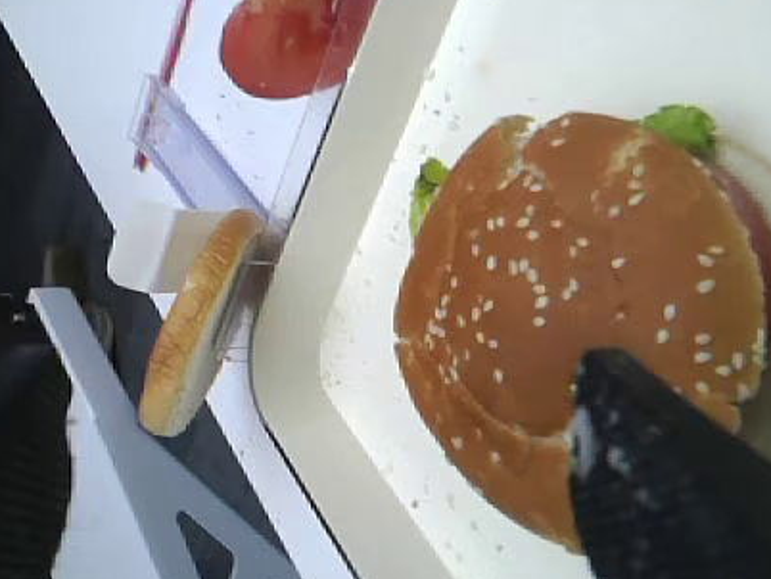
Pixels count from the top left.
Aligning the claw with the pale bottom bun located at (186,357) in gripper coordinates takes 1.7 inches left and 3.9 inches down.
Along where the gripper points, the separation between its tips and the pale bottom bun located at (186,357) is 6.4 inches.
